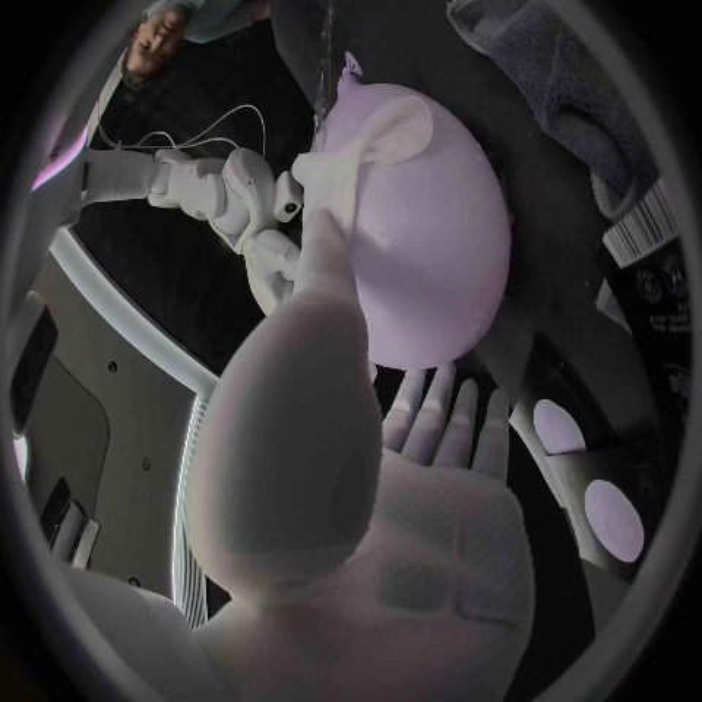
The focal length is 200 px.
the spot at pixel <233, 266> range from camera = 108.6 cm
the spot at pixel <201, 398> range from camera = 134.2 cm
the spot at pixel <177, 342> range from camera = 124.9 cm
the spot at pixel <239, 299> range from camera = 122.6 cm
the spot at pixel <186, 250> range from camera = 92.4 cm
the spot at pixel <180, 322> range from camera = 117.8 cm
